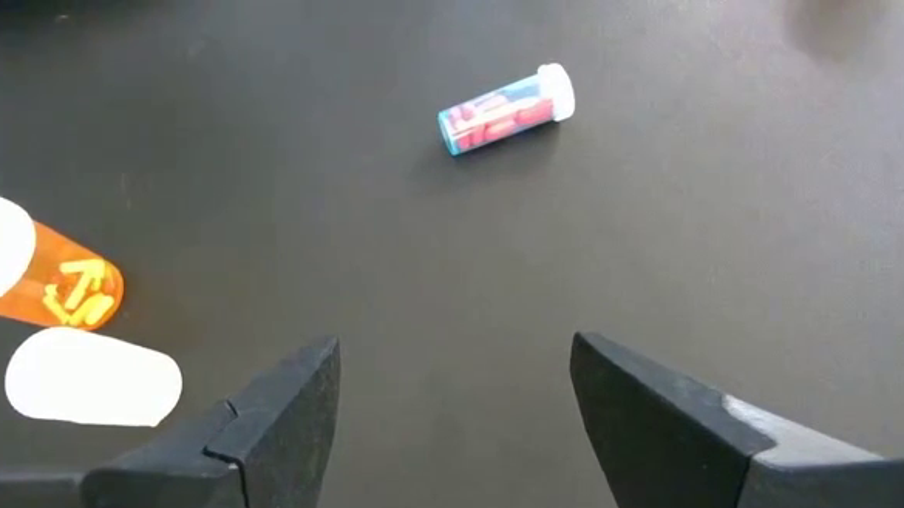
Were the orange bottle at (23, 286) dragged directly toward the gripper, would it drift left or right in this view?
Right

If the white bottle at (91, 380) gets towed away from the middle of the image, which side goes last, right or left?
Right

